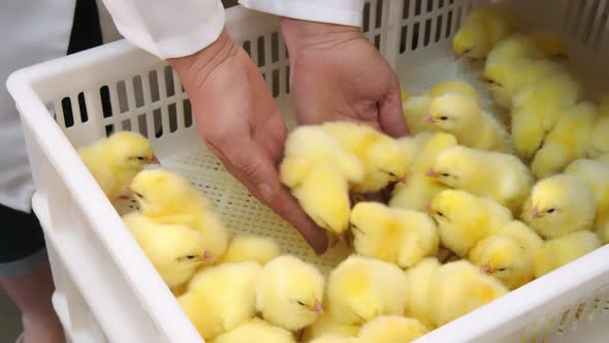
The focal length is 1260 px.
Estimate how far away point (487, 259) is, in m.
0.89
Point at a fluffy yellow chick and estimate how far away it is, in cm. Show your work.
Position in the image: (484, 175)
Edge pixels: (436, 160), (530, 188)
Apparent size = √((530 - 436)² + (188 - 160)²) = 98 px
Actual size ≈ 7.5 cm
Distance from the camera = focal length × actual size / apparent size = 1260 × 7.5 / 98 = 96.4 cm
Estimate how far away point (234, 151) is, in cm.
93.2
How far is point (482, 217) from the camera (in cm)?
92.8
